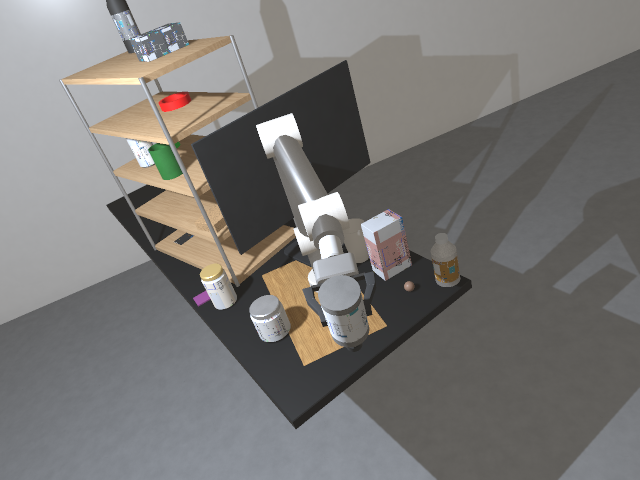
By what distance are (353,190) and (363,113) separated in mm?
591

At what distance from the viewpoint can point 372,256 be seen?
1.328 meters

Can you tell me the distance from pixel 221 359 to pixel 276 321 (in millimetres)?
1449

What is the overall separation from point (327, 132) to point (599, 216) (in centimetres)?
194.5

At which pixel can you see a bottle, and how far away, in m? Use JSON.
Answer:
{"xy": [445, 261], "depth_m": 1.200}

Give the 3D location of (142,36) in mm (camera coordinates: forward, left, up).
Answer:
(1285, 467, 535)

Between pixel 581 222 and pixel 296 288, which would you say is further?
pixel 581 222

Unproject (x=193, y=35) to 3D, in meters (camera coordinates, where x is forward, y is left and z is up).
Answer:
(3.037, 0.786, 1.271)

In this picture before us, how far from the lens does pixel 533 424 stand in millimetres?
1816

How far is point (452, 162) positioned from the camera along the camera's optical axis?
358.9 centimetres

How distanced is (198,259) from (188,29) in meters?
1.967

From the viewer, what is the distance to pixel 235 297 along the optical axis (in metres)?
1.424

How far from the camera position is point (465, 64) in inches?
149.85

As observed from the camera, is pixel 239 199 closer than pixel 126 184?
Yes

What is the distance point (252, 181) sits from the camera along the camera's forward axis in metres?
1.319

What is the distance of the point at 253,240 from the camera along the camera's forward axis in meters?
1.373

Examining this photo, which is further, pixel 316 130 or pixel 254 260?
pixel 254 260

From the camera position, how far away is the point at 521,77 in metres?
4.047
